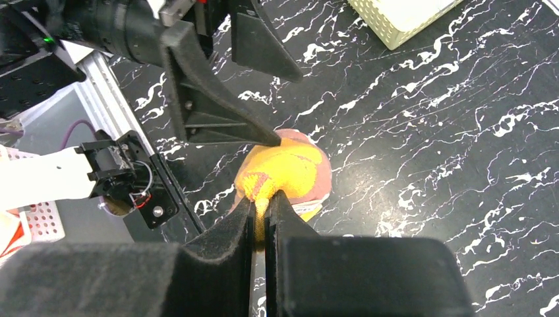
How far is the point at (511, 83) from the point at (245, 213)? [cm] Leave out the unit. Answer: 55.4
Checking: how far is the point at (514, 16) from the point at (333, 273)? [cm] Leave out the unit. Answer: 64.6
camera distance: the point at (245, 213) less than the point at (333, 273)? (Y/N) Answer: N.
Tell me how far it is between the point at (487, 170) and the point at (258, 214). [cm] Leave out the unit. Answer: 48.1
please estimate depth for the point at (511, 83)
[cm] Leave out the unit. Answer: 46.6
Which is at less depth: the point at (258, 214) or the point at (487, 170)? Answer: point at (258, 214)
How much distance separates the camera from the point at (514, 16)? [cm] Leave out the unit. Answer: 47.7
